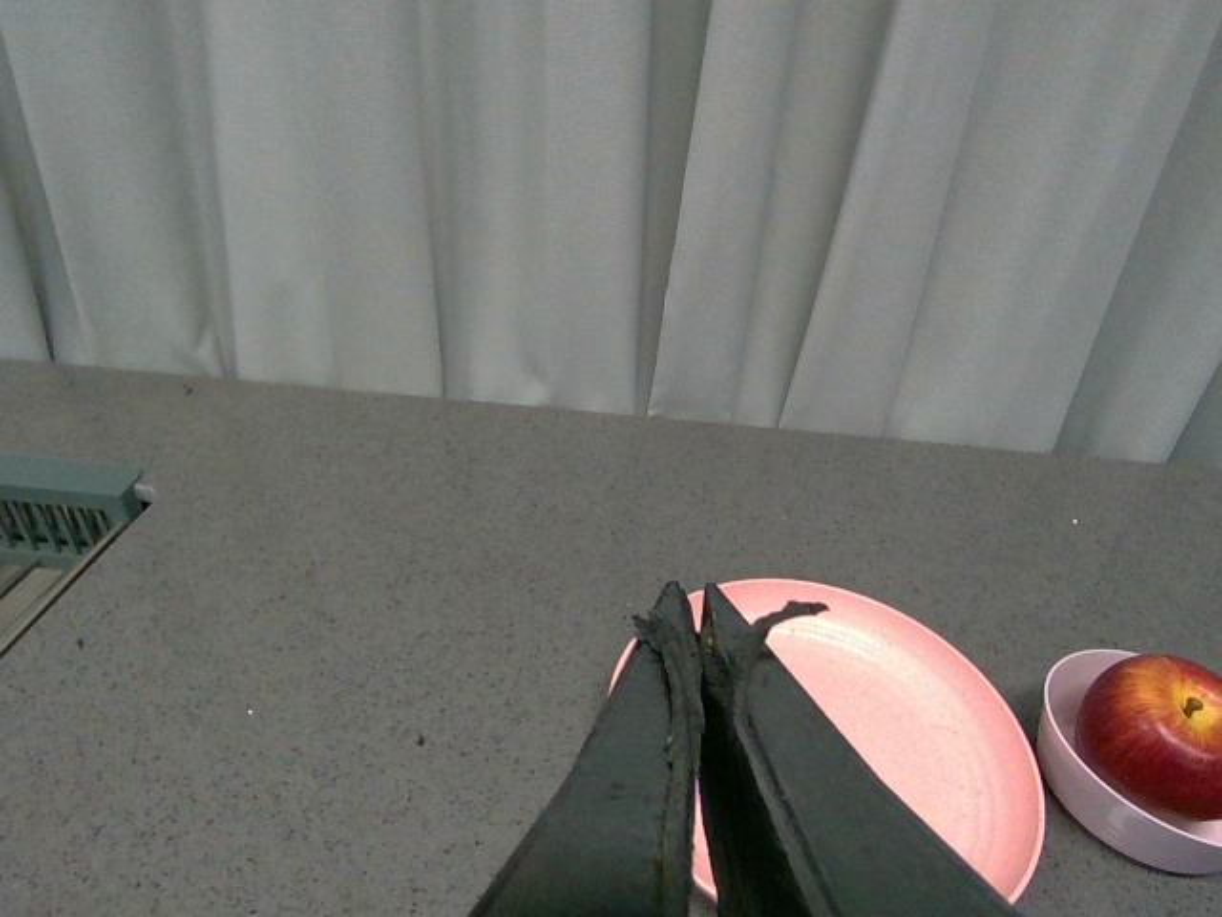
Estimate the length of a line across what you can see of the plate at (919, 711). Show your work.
Actual size ≈ 19.4 cm
Opposite edges: (786, 581), (1041, 836)
Apparent size = √((1041 - 786)² + (836 - 581)²) = 361 px
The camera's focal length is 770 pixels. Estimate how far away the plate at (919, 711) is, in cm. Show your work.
Distance = focal length × actual size / apparent size = 770 × 19.4 / 361 = 41.4 cm
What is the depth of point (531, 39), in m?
0.568
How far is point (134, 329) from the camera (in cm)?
73.5
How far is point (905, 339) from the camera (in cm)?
67.2
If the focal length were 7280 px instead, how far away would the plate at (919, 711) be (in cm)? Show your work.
Distance = focal length × actual size / apparent size = 7280 × 19.4 / 361 = 391.2 cm
